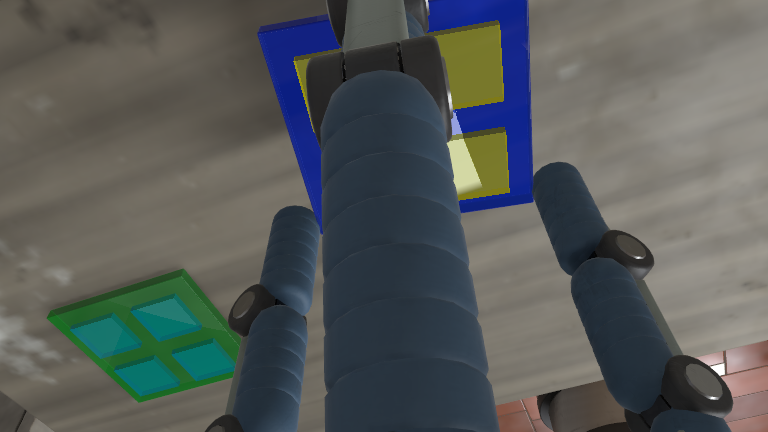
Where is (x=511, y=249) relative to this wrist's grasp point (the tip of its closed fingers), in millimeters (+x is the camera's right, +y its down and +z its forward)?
(46, 31, 85)

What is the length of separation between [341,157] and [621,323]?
9.7 centimetres

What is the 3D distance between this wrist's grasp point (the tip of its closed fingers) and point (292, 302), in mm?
54

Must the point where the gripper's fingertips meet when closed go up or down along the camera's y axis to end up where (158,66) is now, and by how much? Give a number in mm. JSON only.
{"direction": "up", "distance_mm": 34}

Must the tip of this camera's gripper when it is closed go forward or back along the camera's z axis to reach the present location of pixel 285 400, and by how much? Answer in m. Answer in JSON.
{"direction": "back", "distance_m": 0.032}

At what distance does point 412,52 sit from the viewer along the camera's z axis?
0.08 meters

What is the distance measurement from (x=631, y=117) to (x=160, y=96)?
16.8 centimetres

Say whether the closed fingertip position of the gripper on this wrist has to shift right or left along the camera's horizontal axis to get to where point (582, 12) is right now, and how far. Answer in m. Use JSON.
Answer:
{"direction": "right", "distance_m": 0.056}

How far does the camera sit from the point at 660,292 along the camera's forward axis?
27.9cm

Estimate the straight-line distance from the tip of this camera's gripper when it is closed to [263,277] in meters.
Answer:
0.06

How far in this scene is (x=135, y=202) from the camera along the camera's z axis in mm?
240

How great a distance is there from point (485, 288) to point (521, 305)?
0.070 ft

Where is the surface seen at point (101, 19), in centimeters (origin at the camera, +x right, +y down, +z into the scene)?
(-9.0, -6.3, 19.4)

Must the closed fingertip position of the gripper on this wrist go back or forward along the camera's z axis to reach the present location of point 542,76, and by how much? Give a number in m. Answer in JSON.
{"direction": "forward", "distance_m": 0.035}

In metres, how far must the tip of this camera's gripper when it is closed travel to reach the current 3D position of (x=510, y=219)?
0.09

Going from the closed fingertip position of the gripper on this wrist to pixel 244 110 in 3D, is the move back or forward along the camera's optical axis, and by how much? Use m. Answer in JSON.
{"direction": "forward", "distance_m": 0.041}

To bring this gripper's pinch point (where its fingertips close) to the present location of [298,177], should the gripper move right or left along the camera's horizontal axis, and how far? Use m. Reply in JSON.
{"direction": "left", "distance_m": 0.041}

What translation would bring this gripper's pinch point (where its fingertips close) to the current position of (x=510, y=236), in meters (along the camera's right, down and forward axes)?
(0.045, 0.025, 0.080)

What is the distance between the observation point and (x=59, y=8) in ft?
0.63

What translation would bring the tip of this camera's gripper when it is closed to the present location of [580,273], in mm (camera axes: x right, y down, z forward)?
(42, 31, -20)
